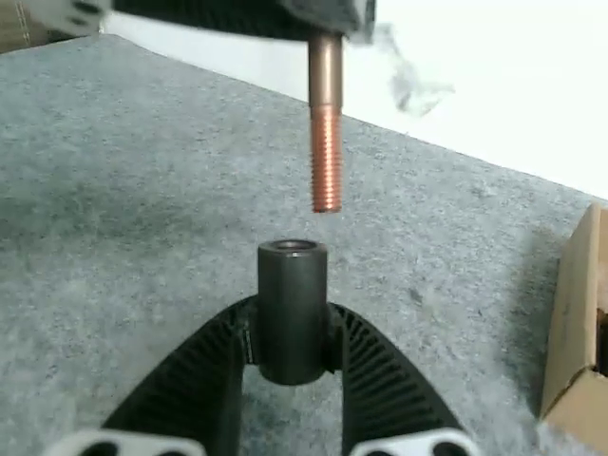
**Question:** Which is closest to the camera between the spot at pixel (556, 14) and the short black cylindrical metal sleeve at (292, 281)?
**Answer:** short black cylindrical metal sleeve at (292, 281)

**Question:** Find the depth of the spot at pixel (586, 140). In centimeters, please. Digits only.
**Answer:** 38.9

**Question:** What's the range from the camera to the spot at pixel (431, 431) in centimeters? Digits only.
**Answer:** 7.8

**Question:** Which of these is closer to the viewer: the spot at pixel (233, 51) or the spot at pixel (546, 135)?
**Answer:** spot at pixel (546, 135)

